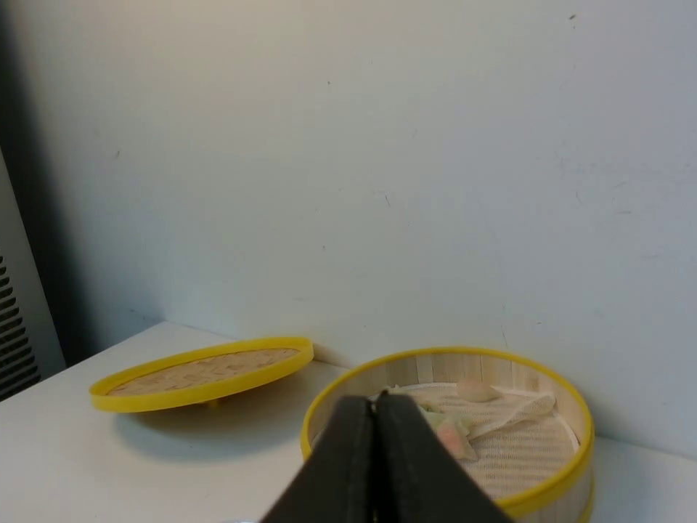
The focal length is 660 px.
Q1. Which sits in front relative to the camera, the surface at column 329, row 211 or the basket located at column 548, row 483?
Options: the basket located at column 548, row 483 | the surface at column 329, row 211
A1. the basket located at column 548, row 483

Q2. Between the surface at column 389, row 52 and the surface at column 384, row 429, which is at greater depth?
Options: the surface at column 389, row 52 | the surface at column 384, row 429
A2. the surface at column 389, row 52

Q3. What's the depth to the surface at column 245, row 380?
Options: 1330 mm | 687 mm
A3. 687 mm

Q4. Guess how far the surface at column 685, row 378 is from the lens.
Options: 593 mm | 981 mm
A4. 593 mm

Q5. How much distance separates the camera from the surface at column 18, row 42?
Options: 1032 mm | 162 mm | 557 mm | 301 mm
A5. 1032 mm

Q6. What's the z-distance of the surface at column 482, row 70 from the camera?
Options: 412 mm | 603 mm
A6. 603 mm

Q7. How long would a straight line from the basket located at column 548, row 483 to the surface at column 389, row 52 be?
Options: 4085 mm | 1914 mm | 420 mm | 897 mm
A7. 420 mm

